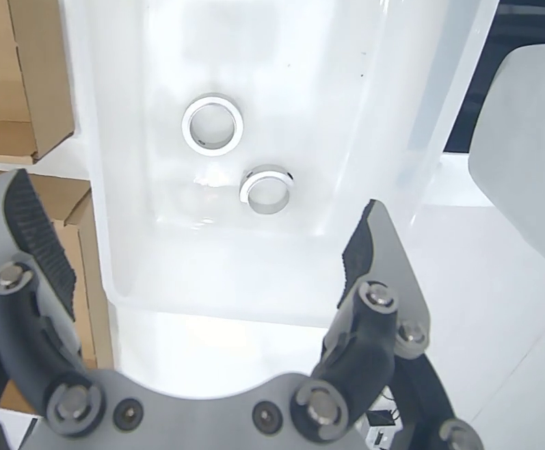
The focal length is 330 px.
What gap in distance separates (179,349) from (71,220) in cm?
25.1

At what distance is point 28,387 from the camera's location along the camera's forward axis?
0.189 ft

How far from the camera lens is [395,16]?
0.233 m

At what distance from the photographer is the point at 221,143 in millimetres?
262

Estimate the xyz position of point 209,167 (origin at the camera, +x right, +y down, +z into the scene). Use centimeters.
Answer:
(-5.4, -5.0, 28.1)

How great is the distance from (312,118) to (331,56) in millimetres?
48

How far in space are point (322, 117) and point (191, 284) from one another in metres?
0.172

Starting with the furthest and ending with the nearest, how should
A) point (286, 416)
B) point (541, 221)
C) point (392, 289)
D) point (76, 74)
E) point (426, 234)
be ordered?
point (426, 234) > point (541, 221) > point (76, 74) > point (392, 289) > point (286, 416)

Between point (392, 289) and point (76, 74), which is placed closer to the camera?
point (392, 289)

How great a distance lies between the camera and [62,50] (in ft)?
0.681

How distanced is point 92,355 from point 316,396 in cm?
44.6

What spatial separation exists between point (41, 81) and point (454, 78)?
9.63 inches

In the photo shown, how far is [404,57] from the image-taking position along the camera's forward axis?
0.250m

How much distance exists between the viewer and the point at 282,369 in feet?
1.484

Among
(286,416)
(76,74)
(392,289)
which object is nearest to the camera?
(286,416)

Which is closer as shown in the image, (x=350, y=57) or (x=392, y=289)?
(x=392, y=289)

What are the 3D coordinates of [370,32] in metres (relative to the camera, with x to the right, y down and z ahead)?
(0.071, -0.138, 0.237)

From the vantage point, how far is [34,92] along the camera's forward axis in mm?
176

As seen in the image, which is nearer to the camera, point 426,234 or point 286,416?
point 286,416

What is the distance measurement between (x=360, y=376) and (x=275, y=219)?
0.809ft

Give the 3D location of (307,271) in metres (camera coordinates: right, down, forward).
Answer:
(0.031, 0.042, 0.324)

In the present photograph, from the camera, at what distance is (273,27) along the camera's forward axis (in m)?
0.226

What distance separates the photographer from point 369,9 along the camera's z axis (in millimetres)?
229
